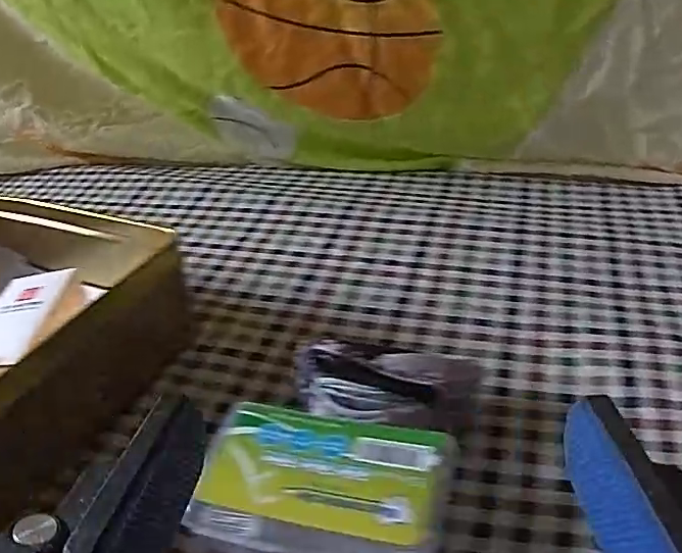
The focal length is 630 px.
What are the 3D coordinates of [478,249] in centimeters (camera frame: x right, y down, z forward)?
(7.8, -1.5, 35.3)

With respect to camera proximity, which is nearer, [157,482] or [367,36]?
[157,482]

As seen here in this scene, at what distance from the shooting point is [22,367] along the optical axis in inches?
7.83

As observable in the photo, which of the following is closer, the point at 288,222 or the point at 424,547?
the point at 424,547

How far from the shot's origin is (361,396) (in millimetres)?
211

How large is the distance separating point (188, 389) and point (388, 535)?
0.423ft

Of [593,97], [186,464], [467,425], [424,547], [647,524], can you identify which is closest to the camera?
[647,524]

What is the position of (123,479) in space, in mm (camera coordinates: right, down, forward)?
(-33, 31, 87)

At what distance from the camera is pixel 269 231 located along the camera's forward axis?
0.389 m

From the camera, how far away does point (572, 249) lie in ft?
1.132

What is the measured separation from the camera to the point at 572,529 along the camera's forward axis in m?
0.186

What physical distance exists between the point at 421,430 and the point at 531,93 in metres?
0.275

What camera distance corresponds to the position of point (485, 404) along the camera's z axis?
9.61 inches

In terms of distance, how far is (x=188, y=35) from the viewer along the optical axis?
1.340 ft

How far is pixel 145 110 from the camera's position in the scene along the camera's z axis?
0.465 m

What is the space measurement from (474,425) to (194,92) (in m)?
0.324

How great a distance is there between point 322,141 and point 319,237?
100mm
